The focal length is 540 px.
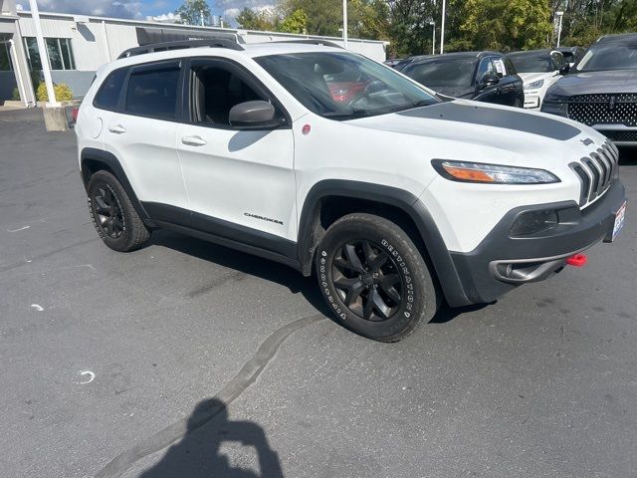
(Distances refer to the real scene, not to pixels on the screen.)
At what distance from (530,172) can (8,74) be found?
1093 inches

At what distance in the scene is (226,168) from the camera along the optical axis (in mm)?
3791

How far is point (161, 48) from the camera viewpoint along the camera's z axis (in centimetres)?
462

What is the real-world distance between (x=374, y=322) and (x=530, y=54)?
493 inches

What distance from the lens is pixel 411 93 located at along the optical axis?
4.28m

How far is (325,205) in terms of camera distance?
136 inches

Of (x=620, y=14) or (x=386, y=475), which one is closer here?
(x=386, y=475)

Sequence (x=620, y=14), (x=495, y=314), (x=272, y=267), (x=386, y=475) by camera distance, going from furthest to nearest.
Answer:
(x=620, y=14) → (x=272, y=267) → (x=495, y=314) → (x=386, y=475)

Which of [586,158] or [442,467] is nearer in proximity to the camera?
[442,467]

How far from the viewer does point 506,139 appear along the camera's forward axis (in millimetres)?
3008

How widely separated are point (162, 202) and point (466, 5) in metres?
39.9

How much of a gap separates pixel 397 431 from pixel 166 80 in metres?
3.15

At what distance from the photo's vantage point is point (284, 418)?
2.74m

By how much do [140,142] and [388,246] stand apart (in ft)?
7.89

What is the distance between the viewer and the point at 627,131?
6.81m

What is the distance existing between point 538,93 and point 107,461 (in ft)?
37.6

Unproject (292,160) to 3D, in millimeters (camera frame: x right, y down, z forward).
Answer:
(-164, -487, 3385)

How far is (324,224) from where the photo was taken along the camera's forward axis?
3.54 m

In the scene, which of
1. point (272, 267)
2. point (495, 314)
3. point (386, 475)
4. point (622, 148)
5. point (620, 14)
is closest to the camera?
point (386, 475)

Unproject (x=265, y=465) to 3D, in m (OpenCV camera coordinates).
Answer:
(-0.24, 1.02, 2.44)

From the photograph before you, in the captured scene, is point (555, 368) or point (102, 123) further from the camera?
point (102, 123)

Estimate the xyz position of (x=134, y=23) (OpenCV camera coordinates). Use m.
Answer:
(-9.23, -10.83, 27.31)

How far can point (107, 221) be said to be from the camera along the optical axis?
5176 mm
